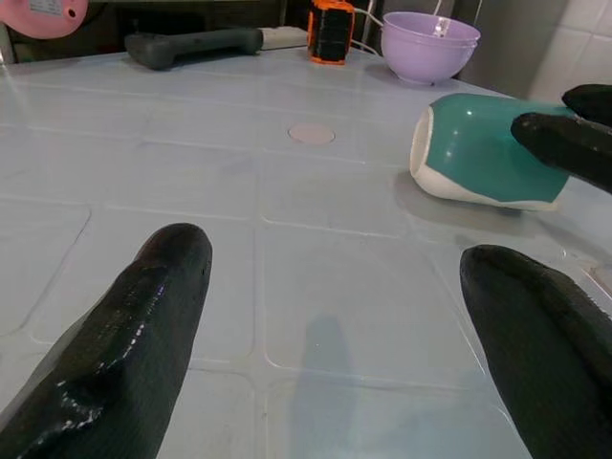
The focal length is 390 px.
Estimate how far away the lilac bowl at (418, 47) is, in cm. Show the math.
Physical size ≈ 13.0 cm
Opposite edges: (381, 42), (470, 56)
Apparent size = √((470 − 381)² + (56 − 42)²) = 90 px
Distance = focal length × physical size / apparent size = 390 × 13.0 / 90 = 56.3 cm
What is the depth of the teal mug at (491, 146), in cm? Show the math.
Physical size ≈ 7.3 cm
Opposite edges: (483, 203), (499, 98)
Apparent size = √((499 − 483)² + (203 − 98)²) = 106 px
Distance = focal length × physical size / apparent size = 390 × 7.3 / 106 = 26.9 cm
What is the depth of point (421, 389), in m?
0.17
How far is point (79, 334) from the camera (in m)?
0.06
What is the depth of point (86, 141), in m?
0.33
